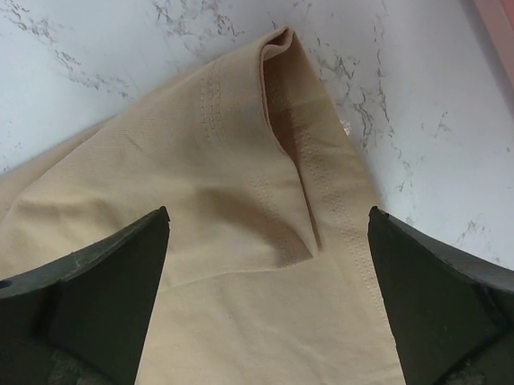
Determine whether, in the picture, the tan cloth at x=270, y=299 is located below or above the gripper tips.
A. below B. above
A
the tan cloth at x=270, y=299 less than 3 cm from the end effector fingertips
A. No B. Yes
A
